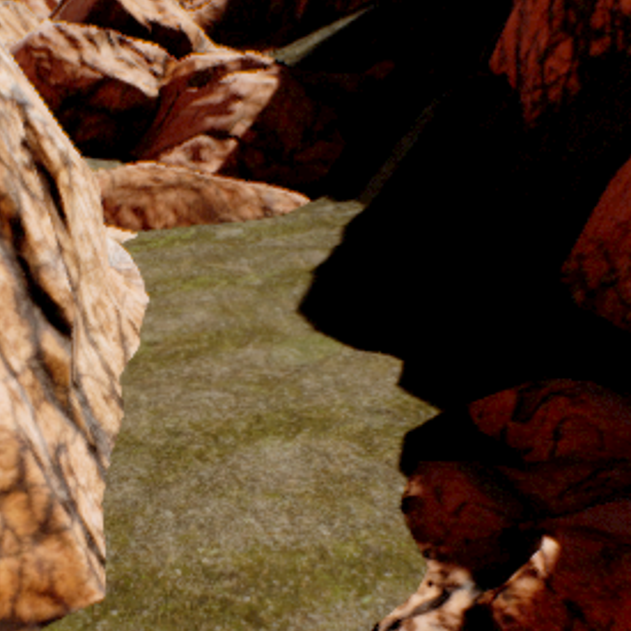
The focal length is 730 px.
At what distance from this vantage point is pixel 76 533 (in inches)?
289

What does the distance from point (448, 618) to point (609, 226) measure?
29.0ft

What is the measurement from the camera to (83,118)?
28203 mm

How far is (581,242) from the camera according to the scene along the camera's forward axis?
47.1 ft

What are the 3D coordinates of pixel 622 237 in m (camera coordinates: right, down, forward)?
(4.77, -1.09, 13.45)

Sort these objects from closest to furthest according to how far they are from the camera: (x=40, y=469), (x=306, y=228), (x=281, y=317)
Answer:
1. (x=40, y=469)
2. (x=281, y=317)
3. (x=306, y=228)

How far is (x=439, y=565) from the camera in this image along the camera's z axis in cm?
808

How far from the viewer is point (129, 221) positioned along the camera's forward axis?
19.2 metres

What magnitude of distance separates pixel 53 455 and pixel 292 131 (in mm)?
18947

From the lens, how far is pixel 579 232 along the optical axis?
14602 millimetres

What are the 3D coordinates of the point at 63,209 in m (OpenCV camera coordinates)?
(-3.85, -1.57, 10.99)

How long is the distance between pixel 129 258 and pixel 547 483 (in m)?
10.8

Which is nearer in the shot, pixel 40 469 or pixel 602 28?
pixel 40 469

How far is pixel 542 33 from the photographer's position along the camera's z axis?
693 inches

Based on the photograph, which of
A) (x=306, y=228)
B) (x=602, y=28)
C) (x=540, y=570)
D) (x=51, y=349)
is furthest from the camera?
(x=306, y=228)

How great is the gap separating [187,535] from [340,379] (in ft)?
14.9

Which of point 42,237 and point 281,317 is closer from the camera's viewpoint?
point 42,237

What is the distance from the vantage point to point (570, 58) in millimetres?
16929

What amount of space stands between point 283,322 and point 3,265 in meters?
6.56

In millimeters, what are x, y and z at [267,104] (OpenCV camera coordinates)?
(-1830, -6627, 25500)

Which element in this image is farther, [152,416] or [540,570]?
[152,416]

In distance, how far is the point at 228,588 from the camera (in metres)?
7.47

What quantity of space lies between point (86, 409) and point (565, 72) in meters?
12.3
